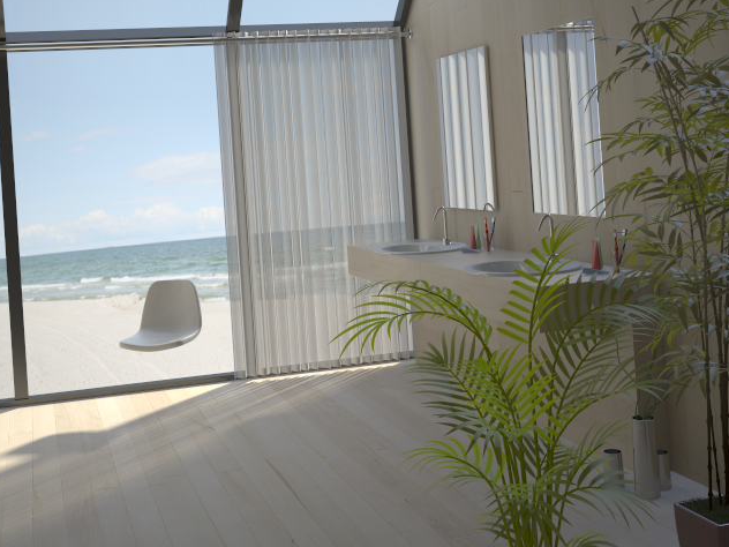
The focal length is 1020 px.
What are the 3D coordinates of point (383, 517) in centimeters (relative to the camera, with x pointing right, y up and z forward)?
(6, -88, 385)

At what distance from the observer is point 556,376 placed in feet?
9.17

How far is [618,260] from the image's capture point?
13.8ft

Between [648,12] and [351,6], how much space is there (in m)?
12.6

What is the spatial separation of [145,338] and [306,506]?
197 centimetres

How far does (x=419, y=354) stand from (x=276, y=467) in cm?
204

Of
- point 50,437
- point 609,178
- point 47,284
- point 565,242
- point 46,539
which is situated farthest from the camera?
point 47,284

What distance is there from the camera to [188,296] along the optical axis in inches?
228

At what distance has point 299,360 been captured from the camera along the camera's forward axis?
6278mm

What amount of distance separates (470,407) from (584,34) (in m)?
2.25

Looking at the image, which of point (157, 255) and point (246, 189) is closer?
point (246, 189)

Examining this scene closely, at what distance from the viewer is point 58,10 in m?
15.4

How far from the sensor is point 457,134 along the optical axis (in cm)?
576

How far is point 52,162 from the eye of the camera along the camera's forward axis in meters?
15.6

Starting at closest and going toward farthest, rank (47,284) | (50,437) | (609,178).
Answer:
(609,178) → (50,437) → (47,284)

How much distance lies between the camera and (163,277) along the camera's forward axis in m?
16.2

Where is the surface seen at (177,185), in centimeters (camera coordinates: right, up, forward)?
(-299, 140, 1609)

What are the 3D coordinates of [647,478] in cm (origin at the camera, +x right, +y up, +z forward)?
(102, -73, 389)

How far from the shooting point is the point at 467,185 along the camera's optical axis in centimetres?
570

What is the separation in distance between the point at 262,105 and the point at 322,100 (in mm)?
371

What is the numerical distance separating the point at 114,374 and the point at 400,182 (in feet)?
35.5

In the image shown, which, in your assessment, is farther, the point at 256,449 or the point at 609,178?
the point at 256,449

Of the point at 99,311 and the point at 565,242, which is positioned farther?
the point at 99,311
